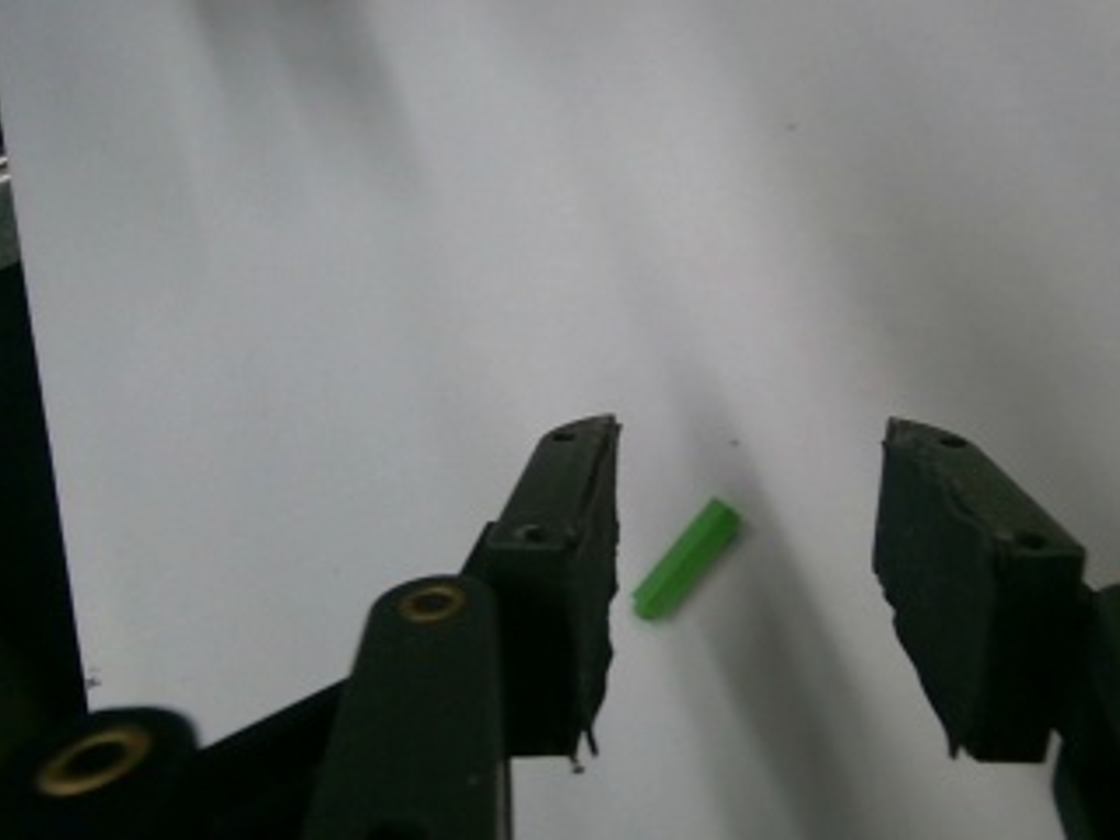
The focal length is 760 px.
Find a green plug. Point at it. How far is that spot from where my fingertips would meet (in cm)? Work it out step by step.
Where the fingertips would meet: pixel (733, 478), depth ≈ 11.2 cm
Green plug: pixel (708, 533), depth ≈ 13.6 cm
Forward = object depth − fingertip depth = 13.6 − 11.2 = 2.4 cm
Right of the fingertips ≈ -0.2 cm
Down from the fingertips ≈ 1.2 cm
Distance = √(forward² + right² + down²) = √(2.4² + (-0.2)² + 1.2²) = 2.7 cm
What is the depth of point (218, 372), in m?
0.159
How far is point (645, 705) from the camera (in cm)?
13.2
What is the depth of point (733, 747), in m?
0.129
